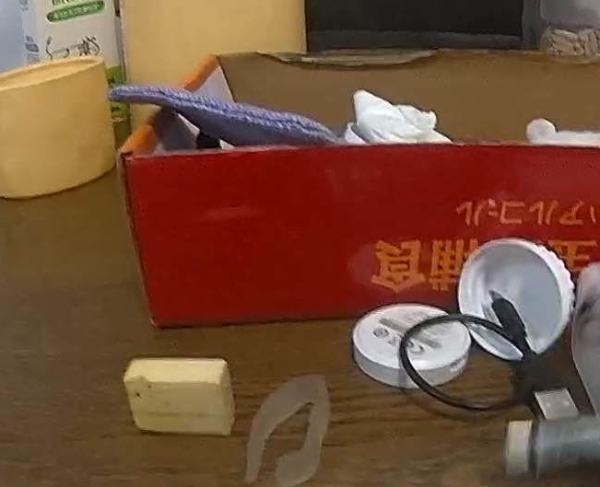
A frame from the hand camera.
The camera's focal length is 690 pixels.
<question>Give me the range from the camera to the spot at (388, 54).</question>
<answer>about 43.8 cm</answer>
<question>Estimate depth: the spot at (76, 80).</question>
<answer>about 42.3 cm</answer>
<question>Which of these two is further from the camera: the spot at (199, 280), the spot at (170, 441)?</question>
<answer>the spot at (199, 280)</answer>
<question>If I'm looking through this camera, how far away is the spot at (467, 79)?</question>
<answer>about 44.3 cm</answer>
